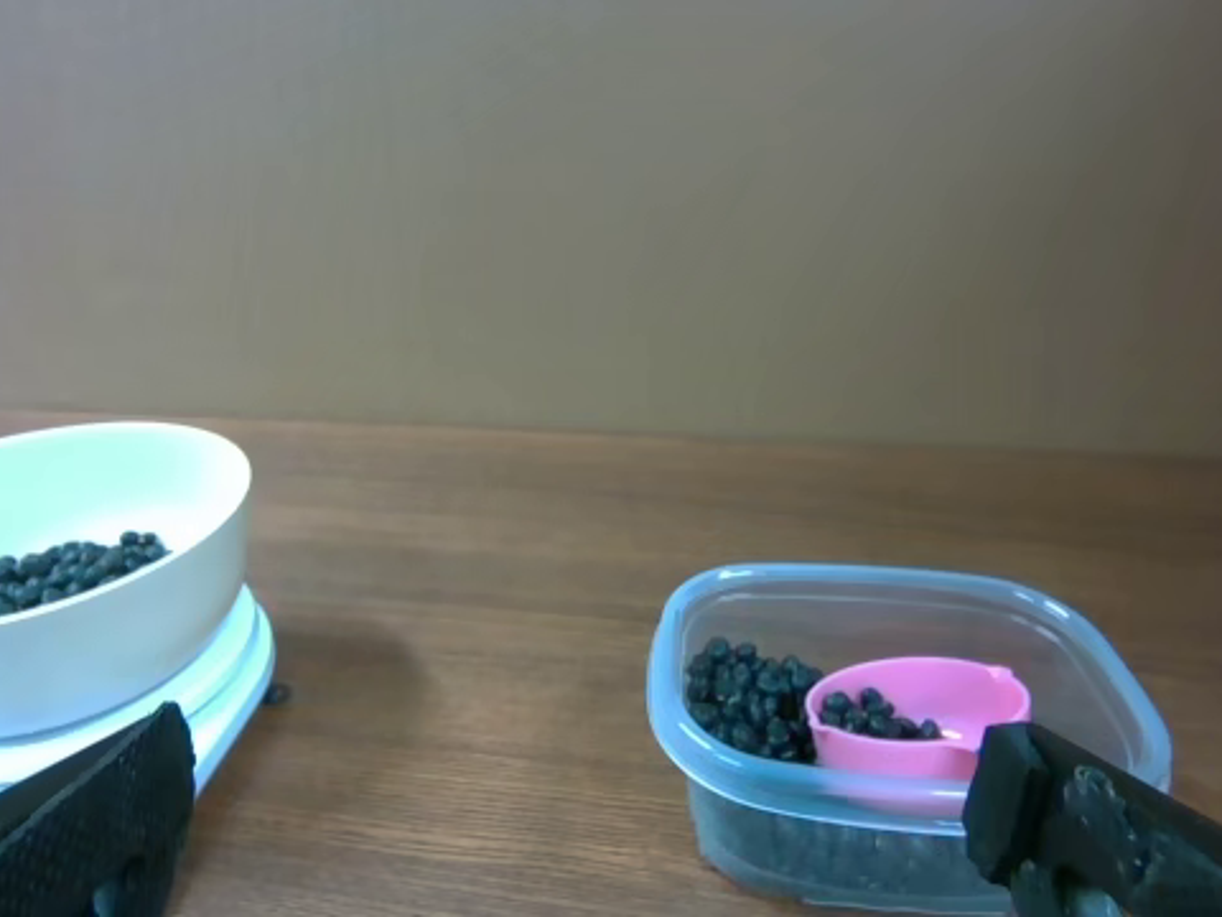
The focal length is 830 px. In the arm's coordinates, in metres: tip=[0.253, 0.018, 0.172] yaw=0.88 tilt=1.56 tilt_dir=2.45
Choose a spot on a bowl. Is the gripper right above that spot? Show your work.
Bowl: pixel (6, 676)
Going straight down, the gripper lands: below the image
Offset right in the image ~ -0.193 m
Offset up in the image ~ 0.139 m
Image right, in the arm's axes = (cos(yaw), sin(yaw)) = (cos(0.88), sin(0.88)) = (0.637, 0.771)
Image up, in the arm's axes = (-sin(yaw), cos(yaw)) = (-0.771, 0.637)
Move = offset right * image right + offset up * image up = -0.193 * (0.637, 0.771) + 0.139 * (-0.771, 0.637) = (-0.230, -0.060) m
Goal = tip + move = (0.253, 0.018) + (-0.230, -0.060) = (0.023, -0.042) m
Length of the move = sqrt((-0.230)**2 + (-0.060)**2) = 0.238 m
Lined up (within 0.02 m)? 0.238 >= 0.02, so no
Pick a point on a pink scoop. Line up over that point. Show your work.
Pink scoop: pixel (955, 691)
Going straight down, the gripper lands: below the image
Offset right in the image ~ 0.137 m
Offset up in the image ~ 0.174 m
Image right, in the arm's axes = (cos(yaw), sin(yaw)) = (cos(0.88), sin(0.88)) = (0.637, 0.771)
Image up, in the arm's axes = (-sin(yaw), cos(yaw)) = (-0.771, 0.637)
Move = offset right * image right + offset up * image up = 0.137 * (0.637, 0.771) + 0.174 * (-0.771, 0.637) = (-0.047, 0.216) m
Goal = tip + move = (0.253, 0.018) + (-0.047, 0.216) = (0.206, 0.234) m
Length of the move = sqrt((-0.047)**2 + 0.216**2) = 0.221 m
Lined up before moving (within 0.02 m)? 0.221 >= 0.02, so no
